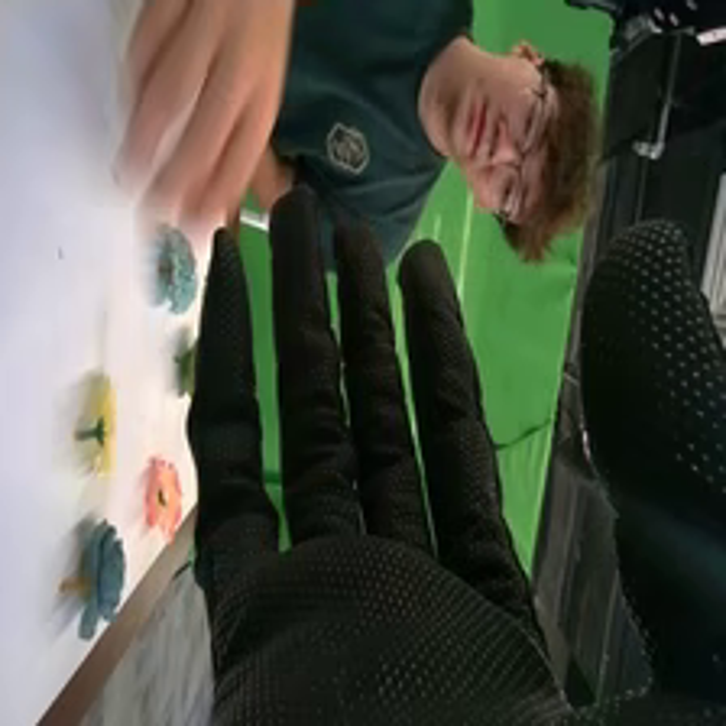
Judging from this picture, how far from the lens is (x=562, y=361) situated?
59.38 inches

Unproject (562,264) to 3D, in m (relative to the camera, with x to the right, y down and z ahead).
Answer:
(0.799, -0.221, 1.486)

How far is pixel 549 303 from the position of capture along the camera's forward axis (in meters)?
1.498

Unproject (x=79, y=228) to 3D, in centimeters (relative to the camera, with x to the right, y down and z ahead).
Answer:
(-18.9, -4.9, 23.9)

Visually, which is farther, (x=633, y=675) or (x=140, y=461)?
(x=633, y=675)

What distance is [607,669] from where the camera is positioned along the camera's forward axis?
2.341 m

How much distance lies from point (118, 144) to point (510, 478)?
1557 millimetres

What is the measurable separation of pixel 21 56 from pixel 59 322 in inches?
3.44

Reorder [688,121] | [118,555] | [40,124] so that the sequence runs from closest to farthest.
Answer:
1. [40,124]
2. [118,555]
3. [688,121]

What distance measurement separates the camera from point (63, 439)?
243 millimetres

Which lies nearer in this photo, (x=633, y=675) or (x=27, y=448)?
(x=27, y=448)

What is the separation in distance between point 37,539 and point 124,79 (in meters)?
0.186

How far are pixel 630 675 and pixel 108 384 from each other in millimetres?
2851

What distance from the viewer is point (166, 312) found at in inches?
14.10

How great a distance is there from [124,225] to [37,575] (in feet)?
0.483

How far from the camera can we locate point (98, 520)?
11.26 inches

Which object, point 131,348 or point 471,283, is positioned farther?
point 471,283

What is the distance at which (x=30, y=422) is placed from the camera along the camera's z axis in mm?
217

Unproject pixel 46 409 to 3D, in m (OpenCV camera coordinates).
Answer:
(-0.201, 0.017, 0.228)

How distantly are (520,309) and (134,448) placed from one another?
1458 millimetres

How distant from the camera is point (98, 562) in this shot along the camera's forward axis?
0.916 ft

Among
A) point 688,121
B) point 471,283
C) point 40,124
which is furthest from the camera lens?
point 688,121

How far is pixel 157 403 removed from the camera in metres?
0.354
